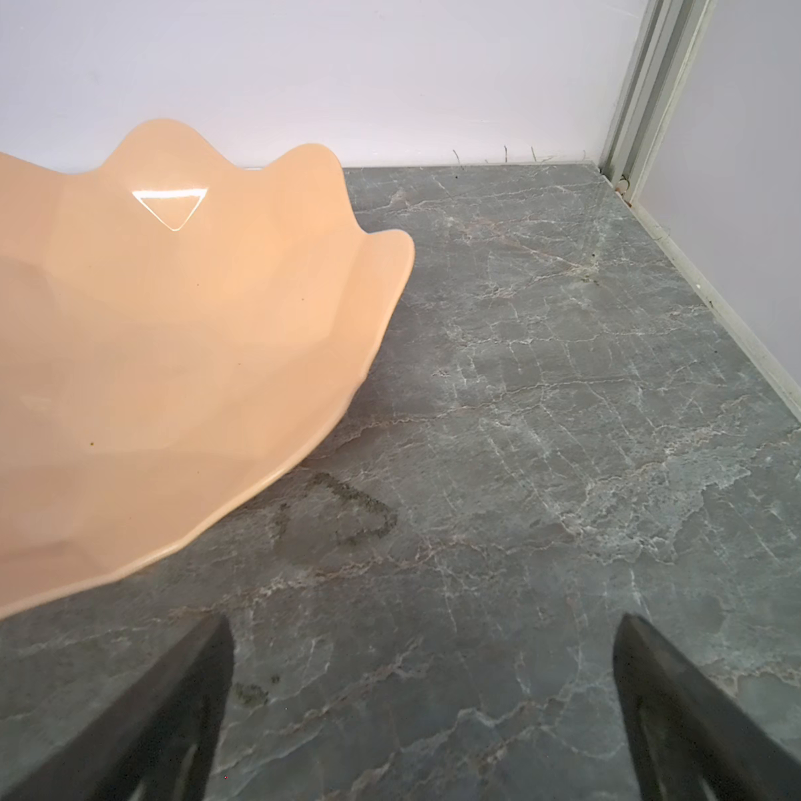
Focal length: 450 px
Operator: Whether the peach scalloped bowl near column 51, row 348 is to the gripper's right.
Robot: No.
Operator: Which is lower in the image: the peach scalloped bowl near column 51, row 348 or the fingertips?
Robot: In the image, the fingertips appear lower than the peach scalloped bowl near column 51, row 348.
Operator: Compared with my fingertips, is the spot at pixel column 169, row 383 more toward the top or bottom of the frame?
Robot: The spot at pixel column 169, row 383 is closer to the top edge than the fingertips.
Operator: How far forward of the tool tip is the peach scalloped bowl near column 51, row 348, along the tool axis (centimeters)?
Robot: Looks like 14.1 cm.
